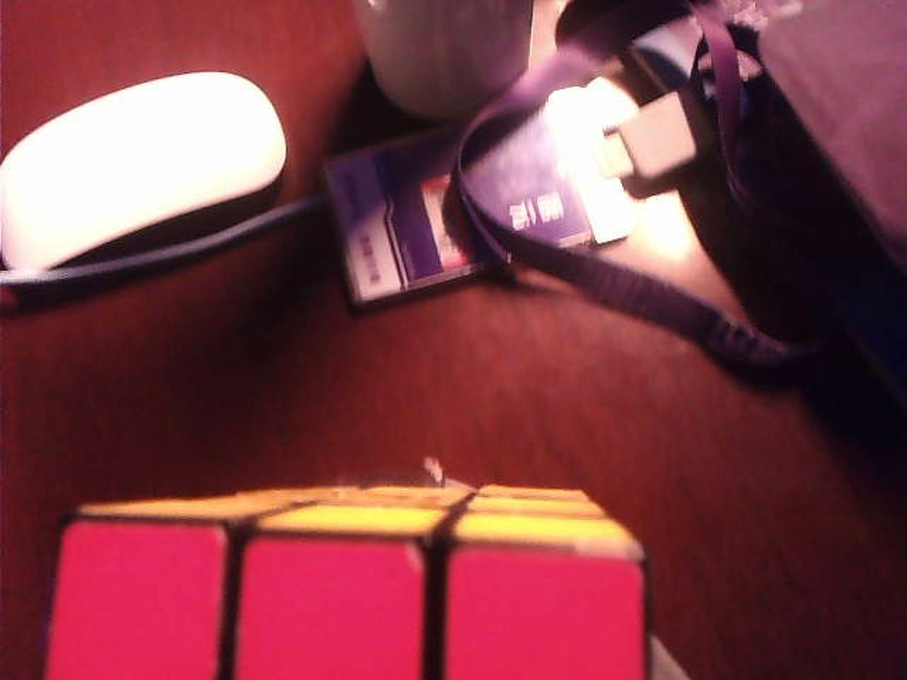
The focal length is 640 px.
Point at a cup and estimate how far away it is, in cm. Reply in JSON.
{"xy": [442, 55], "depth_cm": 22.1}
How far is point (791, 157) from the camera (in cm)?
22.0
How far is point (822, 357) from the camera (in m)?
0.218
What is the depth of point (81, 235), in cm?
23.6
